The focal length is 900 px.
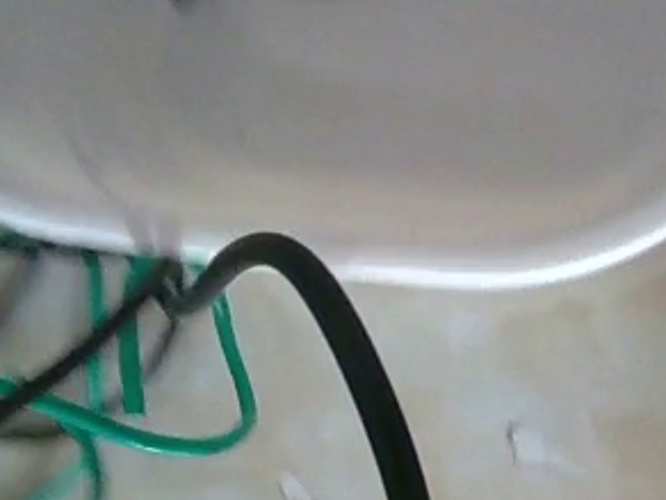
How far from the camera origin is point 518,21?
18.9 cm

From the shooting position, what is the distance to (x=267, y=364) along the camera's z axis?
0.20m

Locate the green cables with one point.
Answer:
[169,439]

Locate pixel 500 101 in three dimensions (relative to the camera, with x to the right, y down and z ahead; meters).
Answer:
(0.036, -0.032, 0.189)

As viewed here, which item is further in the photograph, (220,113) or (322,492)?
(220,113)

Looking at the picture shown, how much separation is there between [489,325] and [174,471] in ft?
0.26

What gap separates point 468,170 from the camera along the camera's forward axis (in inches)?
7.48

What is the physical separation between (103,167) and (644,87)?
12.9cm

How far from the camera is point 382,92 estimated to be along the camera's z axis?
19.9 centimetres

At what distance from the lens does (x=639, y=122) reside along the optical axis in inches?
6.99

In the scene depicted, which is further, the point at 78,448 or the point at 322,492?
the point at 78,448

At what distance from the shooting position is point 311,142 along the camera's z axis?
20.4cm

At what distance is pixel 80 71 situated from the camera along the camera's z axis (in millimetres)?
231

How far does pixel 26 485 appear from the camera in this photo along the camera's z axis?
220mm

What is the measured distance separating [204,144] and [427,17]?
61mm

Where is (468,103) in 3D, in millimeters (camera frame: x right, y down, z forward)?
(29, -32, 191)

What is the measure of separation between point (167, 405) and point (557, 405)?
8.8 cm

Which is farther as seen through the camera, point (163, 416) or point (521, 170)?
point (163, 416)

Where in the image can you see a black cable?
[361, 393]
